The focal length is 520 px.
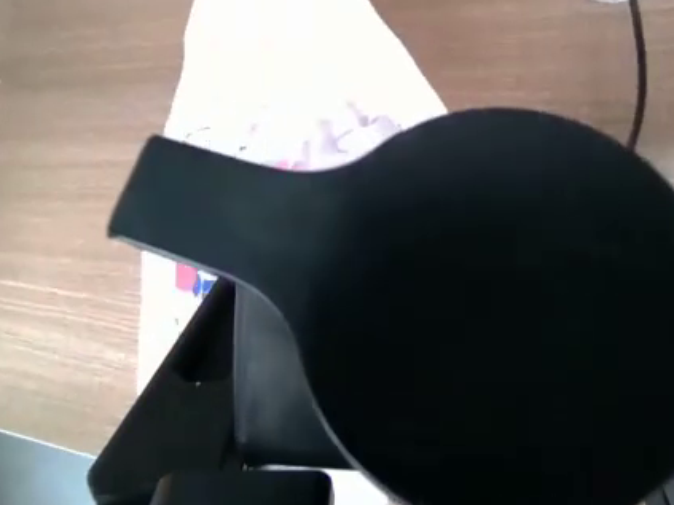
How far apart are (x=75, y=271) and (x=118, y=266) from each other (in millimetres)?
46

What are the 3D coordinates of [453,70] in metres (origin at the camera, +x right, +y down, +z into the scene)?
(0.080, -0.126, 0.349)

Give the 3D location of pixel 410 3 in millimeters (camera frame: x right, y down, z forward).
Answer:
(53, -180, 366)

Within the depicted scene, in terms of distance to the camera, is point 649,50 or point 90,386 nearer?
point 649,50

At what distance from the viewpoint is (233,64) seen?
295mm

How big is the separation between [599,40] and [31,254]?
1.561 ft

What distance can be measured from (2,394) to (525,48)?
0.51 meters

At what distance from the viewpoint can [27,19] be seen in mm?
488

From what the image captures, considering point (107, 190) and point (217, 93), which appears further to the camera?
point (107, 190)

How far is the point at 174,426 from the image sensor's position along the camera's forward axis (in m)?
0.08

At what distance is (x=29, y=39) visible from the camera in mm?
485

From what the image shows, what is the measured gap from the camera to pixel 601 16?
309 mm

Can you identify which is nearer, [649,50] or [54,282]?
[649,50]

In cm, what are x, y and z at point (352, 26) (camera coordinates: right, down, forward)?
(0.7, -10.4, 23.6)

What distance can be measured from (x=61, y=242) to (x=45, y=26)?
0.20 m

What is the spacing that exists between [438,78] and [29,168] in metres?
0.36

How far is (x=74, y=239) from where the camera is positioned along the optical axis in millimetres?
448

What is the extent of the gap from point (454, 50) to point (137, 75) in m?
0.25

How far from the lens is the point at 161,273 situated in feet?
1.09

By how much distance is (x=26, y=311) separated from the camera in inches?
18.37

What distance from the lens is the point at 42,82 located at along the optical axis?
1.560 feet
